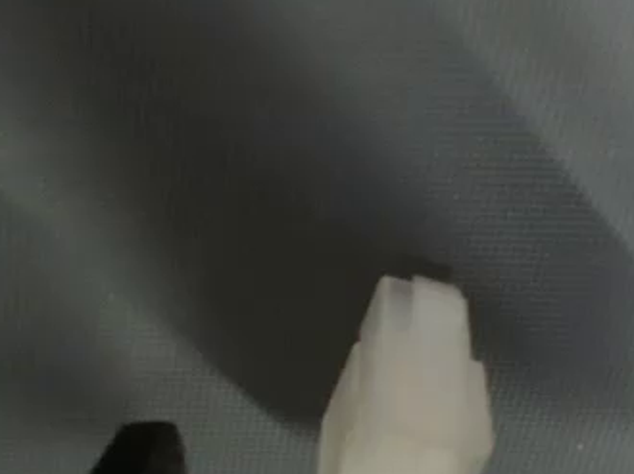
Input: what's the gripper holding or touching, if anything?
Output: Can't tell for sure, but a pale stepped piece sticks up at the bottom edge and may be in its grasp.
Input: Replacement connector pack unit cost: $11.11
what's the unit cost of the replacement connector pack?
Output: $11.11 per pack
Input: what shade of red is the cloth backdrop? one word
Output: Grey
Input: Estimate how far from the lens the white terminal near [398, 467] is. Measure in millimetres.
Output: 109mm
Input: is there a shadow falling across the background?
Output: Yes, a broad dark shadow runs across it.
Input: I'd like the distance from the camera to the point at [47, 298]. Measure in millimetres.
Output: 132mm
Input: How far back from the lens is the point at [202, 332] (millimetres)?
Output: 133mm
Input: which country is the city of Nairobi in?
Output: Nairobi is in Kenya.
